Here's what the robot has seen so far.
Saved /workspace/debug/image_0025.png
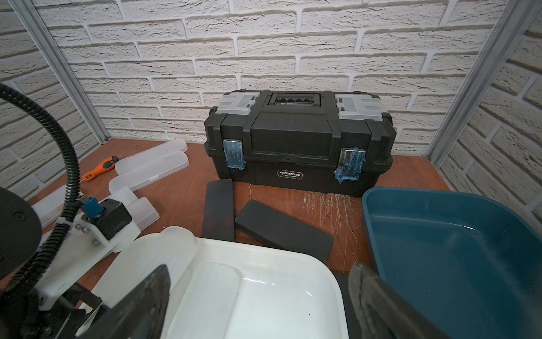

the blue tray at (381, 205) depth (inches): 16
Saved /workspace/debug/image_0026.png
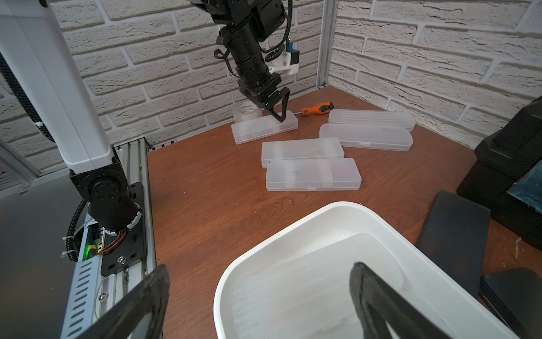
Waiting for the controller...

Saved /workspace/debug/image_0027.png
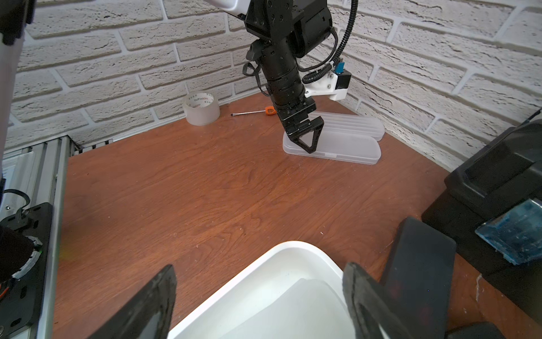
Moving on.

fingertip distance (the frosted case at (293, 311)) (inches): 7
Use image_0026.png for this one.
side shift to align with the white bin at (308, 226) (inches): right by 3
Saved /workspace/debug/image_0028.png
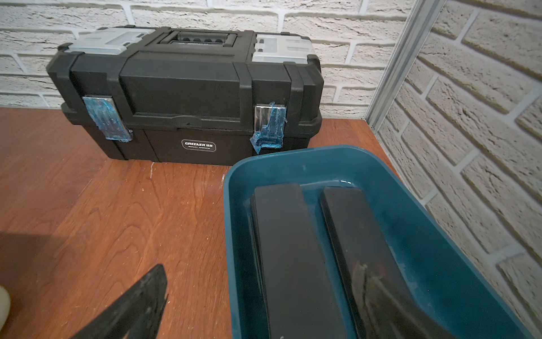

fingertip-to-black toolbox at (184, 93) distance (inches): 10
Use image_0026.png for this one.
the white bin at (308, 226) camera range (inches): 11
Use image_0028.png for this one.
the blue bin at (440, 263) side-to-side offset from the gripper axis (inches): right by 8
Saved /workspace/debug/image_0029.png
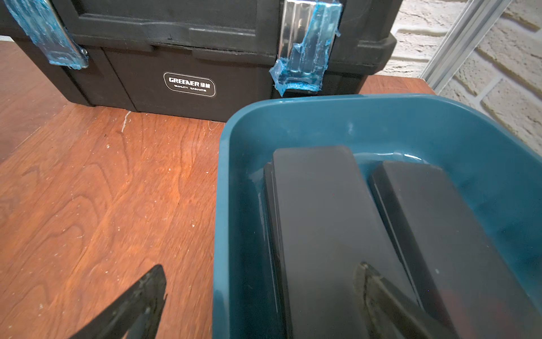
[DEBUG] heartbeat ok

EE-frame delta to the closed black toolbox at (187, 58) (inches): left by 3, then up by 4, then forward by 6
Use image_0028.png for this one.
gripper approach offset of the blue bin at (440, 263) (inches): 4
